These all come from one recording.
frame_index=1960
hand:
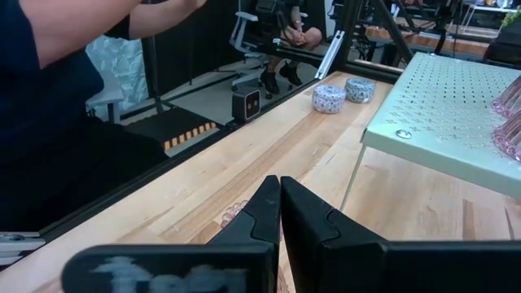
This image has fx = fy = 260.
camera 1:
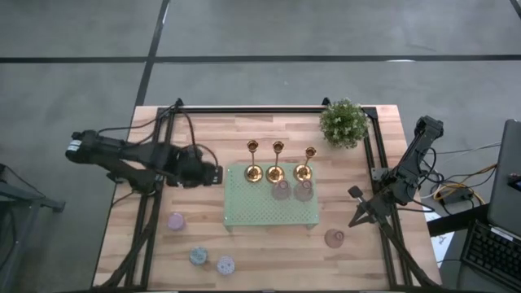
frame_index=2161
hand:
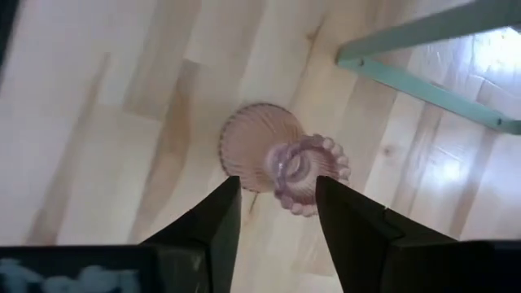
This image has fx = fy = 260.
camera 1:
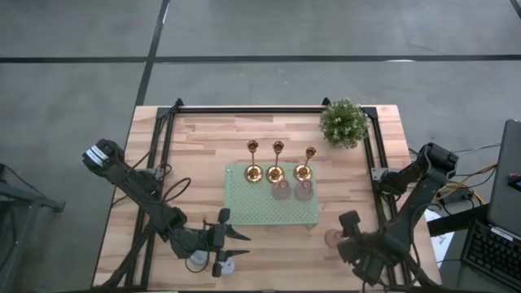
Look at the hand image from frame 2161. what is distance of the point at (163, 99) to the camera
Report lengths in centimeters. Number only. 18
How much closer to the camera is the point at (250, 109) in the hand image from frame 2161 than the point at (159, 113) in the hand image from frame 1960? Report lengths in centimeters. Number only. 205
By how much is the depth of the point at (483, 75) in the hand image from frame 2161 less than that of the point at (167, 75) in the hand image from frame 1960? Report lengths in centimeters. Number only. 222
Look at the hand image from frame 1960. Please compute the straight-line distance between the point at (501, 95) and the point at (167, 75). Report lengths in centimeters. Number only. 255
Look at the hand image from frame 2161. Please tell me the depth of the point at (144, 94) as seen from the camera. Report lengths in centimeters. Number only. 18
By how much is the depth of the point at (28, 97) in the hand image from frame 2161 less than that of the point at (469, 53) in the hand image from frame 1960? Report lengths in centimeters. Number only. 113
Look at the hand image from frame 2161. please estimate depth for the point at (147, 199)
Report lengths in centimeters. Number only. 19
